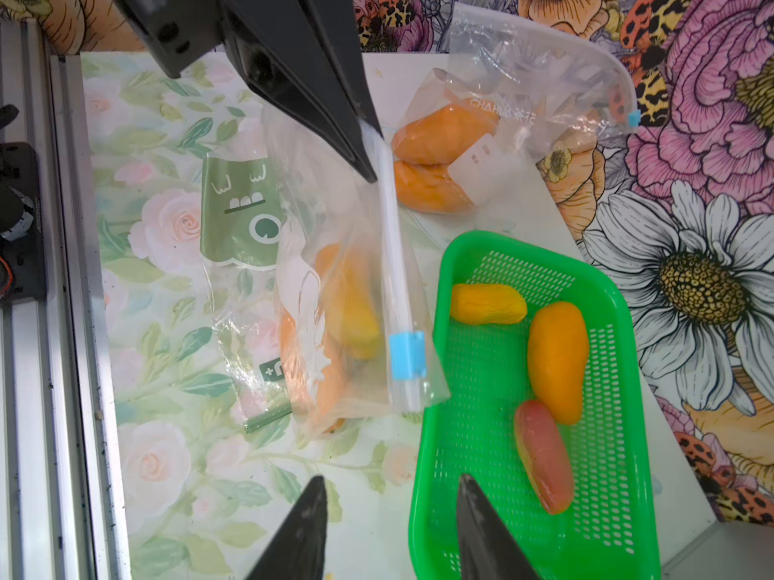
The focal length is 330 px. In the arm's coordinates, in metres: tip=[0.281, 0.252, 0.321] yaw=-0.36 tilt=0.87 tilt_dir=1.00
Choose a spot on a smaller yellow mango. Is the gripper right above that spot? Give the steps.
Smaller yellow mango: at (482, 303)
Where the gripper would land: (327, 455)
Offset right in the picture ~ 0.185 m
Offset up in the picture ~ 0.175 m
Picture right, in the arm's axes = (cos(yaw), sin(yaw)) = (cos(-0.36), sin(-0.36)) = (0.936, -0.352)
Picture up, in the arm's axes = (-sin(yaw), cos(yaw)) = (0.352, 0.936)
Move = offset right * picture right + offset up * picture up = 0.185 * (0.936, -0.352) + 0.175 * (0.352, 0.936) = (0.235, 0.099) m
New position = tip + move = (0.281, 0.252) + (0.235, 0.099) = (0.516, 0.351) m
Distance to move = sqrt(0.235**2 + 0.099**2) = 0.255 m
Lined up (within 0.02 m)? 0.255 >= 0.02, so no
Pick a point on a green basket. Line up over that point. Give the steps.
Green basket: at (598, 540)
Where the gripper would land: (327, 455)
Offset right in the picture ~ 0.306 m
Offset up in the picture ~ -0.080 m
Picture right, in the arm's axes = (cos(yaw), sin(yaw)) = (cos(-0.36), sin(-0.36)) = (0.936, -0.352)
Picture up, in the arm's axes = (-sin(yaw), cos(yaw)) = (0.352, 0.936)
Move = offset right * picture right + offset up * picture up = 0.306 * (0.936, -0.352) + (-0.080) * (0.352, 0.936) = (0.258, -0.183) m
New position = tip + move = (0.281, 0.252) + (0.258, -0.183) = (0.539, 0.069) m
Distance to move = sqrt(0.258**2 + (-0.183)**2) = 0.316 m
Lined up before moving (within 0.02 m)? 0.316 >= 0.02, so no
